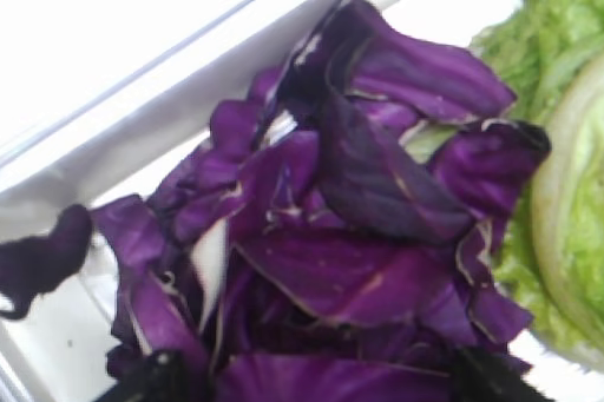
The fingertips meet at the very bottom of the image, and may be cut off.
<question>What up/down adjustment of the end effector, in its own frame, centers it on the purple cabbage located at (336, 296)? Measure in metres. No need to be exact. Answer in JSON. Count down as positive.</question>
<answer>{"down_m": -0.02}</answer>
